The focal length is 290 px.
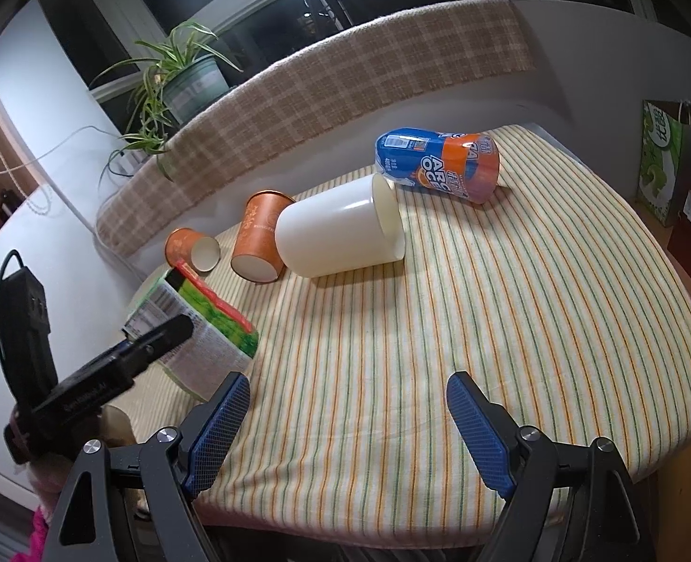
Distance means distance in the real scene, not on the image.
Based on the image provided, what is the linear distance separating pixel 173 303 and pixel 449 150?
0.807 feet

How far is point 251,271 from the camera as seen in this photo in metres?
0.294

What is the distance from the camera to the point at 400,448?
0.146 metres

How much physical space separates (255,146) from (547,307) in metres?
0.438

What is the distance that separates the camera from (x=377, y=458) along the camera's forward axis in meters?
0.147

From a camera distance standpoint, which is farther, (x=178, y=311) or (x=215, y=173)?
(x=215, y=173)

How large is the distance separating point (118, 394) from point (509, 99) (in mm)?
552

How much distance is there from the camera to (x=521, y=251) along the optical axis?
7.65 inches

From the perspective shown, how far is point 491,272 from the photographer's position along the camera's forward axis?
0.641 ft

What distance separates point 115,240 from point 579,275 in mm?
820

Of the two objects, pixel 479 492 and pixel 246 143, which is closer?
pixel 479 492

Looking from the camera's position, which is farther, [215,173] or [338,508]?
[215,173]

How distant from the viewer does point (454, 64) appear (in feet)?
0.997

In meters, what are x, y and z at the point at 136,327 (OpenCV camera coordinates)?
(-0.142, 0.030, 0.159)

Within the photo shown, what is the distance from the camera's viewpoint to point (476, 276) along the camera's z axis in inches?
7.84

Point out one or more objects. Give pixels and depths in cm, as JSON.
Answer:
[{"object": "orange cup", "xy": [260, 243], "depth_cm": 27.8}, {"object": "white cup", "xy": [335, 238], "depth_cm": 21.6}, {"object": "striped table cloth", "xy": [494, 314], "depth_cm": 17.4}]

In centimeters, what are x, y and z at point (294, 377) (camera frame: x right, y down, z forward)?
(-3.9, 7.4, 21.3)

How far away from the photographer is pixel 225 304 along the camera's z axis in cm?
20.9
